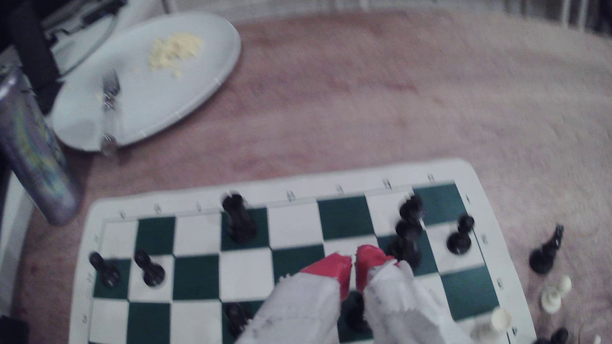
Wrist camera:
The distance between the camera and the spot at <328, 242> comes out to 27.4 centimetres.
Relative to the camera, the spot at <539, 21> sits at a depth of 55.5 centimetres.
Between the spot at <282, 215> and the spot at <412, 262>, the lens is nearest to the spot at <412, 262>.
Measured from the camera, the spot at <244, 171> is 32.3 centimetres away.
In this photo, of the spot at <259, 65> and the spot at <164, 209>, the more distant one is the spot at <259, 65>.
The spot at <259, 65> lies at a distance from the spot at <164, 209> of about 21.4 centimetres.
